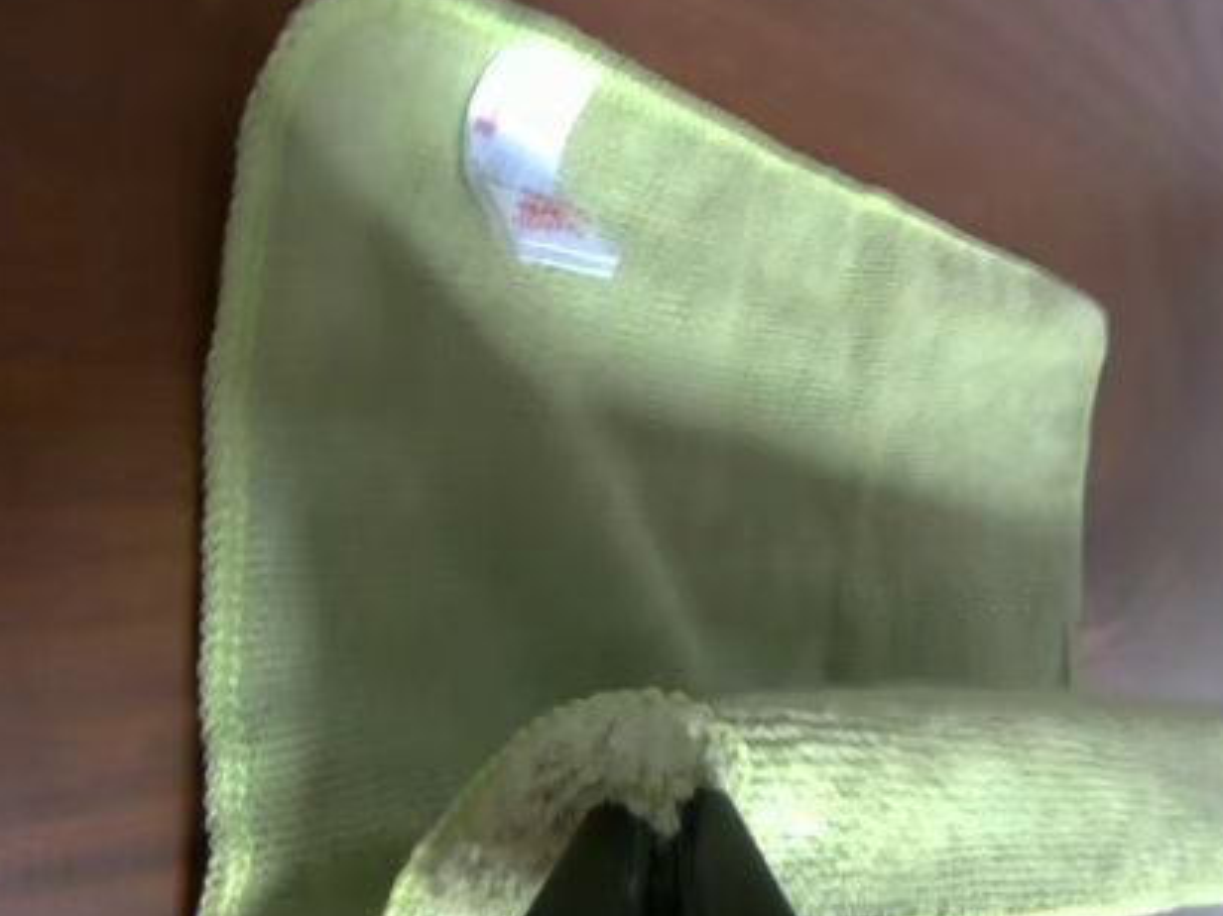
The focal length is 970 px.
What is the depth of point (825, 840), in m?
0.15
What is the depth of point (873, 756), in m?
0.15
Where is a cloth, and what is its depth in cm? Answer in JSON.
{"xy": [697, 477], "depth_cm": 20.3}
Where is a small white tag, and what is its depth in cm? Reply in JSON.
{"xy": [540, 84], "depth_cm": 16.4}
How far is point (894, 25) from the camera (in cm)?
24.7
